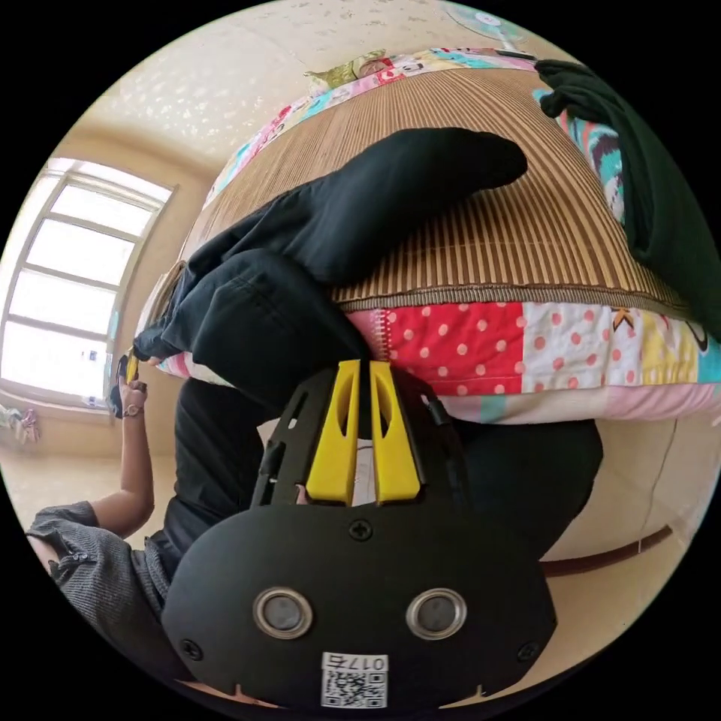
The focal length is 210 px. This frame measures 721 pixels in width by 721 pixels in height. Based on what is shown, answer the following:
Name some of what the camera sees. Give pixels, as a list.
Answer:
- red polka-dot quilt (451,345)
- tan striped mat (481,225)

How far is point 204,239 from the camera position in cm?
71.0
